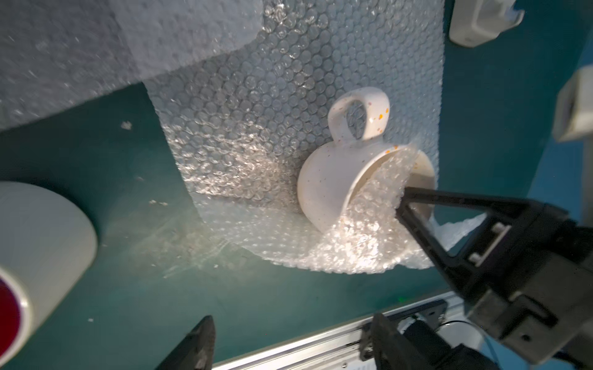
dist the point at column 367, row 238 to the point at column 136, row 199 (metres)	0.19
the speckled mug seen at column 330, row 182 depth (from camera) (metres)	0.16
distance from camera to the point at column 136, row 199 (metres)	0.18
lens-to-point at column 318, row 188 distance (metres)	0.17
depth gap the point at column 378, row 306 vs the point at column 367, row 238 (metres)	0.20
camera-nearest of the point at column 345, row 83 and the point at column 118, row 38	point at column 118, row 38
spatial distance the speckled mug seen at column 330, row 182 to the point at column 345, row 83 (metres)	0.11
